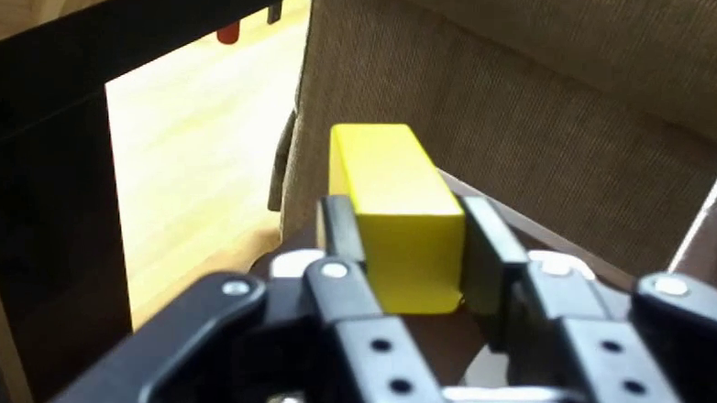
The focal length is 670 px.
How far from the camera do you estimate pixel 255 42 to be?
1595 mm

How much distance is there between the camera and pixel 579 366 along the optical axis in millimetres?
97

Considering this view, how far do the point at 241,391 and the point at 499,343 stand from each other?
0.05 meters

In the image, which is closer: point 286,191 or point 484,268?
point 484,268

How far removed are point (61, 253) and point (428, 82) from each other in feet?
1.50

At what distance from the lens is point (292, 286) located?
12.9 centimetres

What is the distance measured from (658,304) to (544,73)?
0.59m

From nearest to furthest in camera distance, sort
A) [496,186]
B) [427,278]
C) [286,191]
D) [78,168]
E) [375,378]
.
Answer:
[375,378] → [427,278] → [78,168] → [496,186] → [286,191]

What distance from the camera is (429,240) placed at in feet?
0.52

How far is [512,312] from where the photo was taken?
13.3cm

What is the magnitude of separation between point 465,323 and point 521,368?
271mm

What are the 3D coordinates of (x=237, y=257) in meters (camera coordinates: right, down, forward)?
(-0.202, 0.094, 1.112)

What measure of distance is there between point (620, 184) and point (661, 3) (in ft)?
0.68

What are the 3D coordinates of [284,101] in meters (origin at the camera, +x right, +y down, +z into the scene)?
(-0.161, -0.219, 1.448)

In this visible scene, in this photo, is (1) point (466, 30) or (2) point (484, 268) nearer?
(2) point (484, 268)

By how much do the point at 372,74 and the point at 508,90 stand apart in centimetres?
17.2

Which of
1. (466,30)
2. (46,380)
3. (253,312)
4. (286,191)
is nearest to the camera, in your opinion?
(253,312)

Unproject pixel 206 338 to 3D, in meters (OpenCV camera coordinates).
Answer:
(-0.024, 0.021, 0.104)

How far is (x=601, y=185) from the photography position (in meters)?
0.71

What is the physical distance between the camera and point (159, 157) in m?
1.26

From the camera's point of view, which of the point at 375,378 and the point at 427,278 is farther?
the point at 427,278

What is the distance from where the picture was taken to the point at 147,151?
125.7 cm

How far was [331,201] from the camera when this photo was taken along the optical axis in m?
0.16
